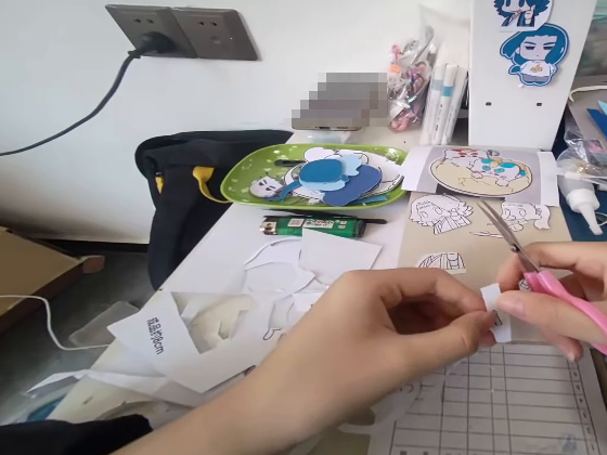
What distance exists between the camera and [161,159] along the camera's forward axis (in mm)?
673

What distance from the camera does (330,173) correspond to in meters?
0.35

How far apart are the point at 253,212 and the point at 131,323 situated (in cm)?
12.6

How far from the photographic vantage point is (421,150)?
0.33m

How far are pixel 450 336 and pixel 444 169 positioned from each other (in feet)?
0.68

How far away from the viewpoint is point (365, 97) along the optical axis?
0.44 meters

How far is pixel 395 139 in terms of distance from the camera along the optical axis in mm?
399

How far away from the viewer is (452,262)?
0.24 m

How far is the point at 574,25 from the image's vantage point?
0.581ft

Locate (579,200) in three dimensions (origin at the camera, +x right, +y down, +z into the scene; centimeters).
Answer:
(23.0, -2.4, 23.9)

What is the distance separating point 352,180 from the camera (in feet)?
1.09

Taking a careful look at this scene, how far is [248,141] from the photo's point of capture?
657mm

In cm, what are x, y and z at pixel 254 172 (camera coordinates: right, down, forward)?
(-4.8, -7.7, 39.8)

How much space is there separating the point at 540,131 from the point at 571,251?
0.23 meters

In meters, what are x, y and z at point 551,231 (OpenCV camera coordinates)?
(0.187, 0.011, 0.229)
